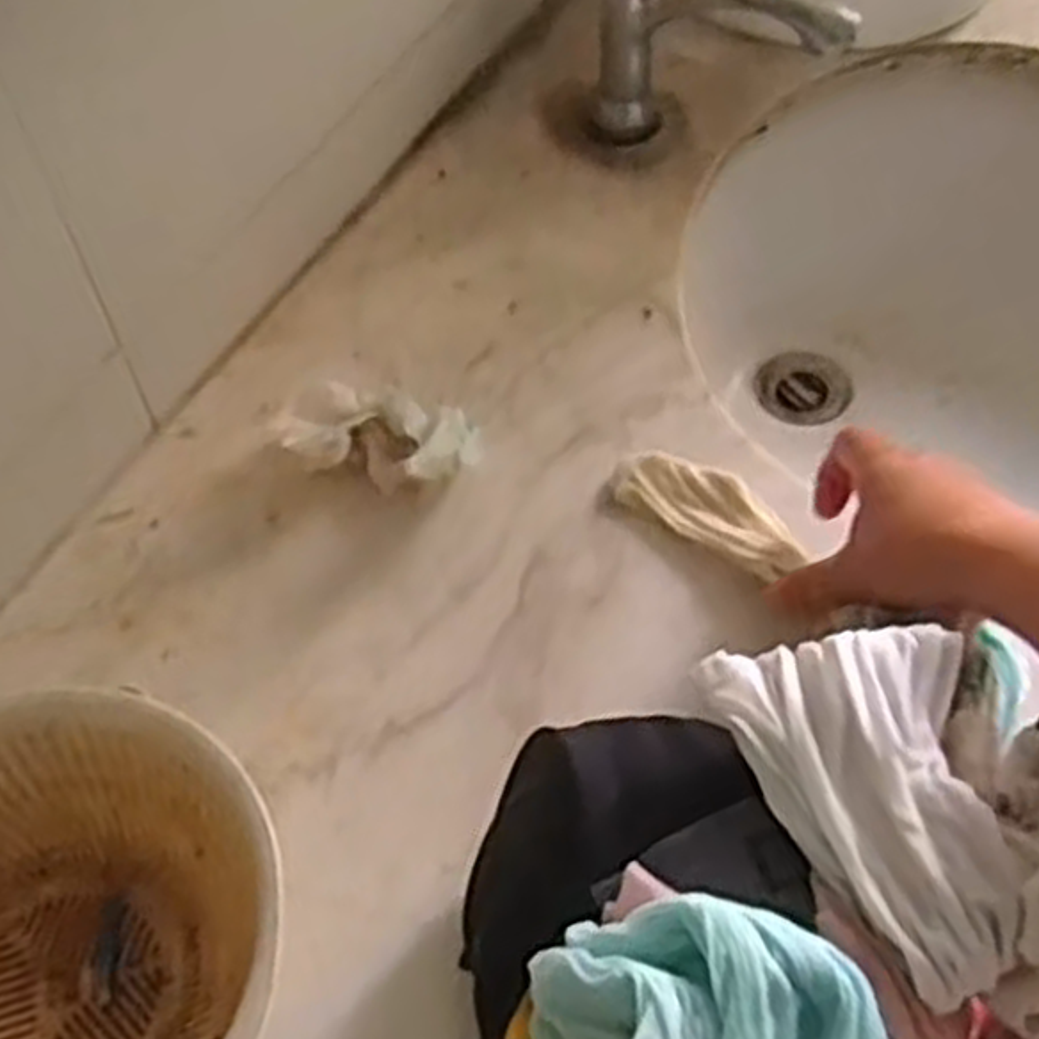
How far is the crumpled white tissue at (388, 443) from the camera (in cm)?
60.3
